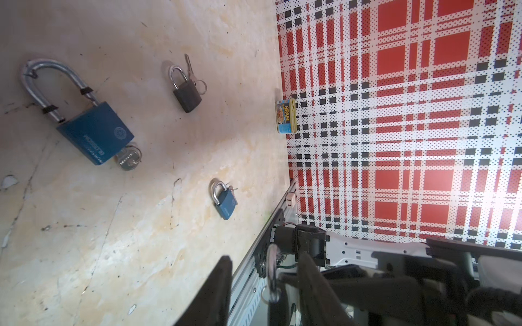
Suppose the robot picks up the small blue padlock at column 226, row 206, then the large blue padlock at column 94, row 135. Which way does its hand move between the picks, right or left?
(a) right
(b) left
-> b
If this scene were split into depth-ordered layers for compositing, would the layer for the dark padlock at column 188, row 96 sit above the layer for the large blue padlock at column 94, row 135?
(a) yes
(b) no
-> b
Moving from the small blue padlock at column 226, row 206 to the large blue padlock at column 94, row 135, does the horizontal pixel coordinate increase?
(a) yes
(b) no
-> b
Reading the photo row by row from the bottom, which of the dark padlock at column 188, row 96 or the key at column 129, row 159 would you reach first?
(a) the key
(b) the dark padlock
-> a
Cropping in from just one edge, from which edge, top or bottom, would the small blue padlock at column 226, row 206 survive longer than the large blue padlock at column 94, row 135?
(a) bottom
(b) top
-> b
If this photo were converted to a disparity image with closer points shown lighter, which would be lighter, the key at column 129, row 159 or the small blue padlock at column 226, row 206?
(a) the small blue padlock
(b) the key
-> b
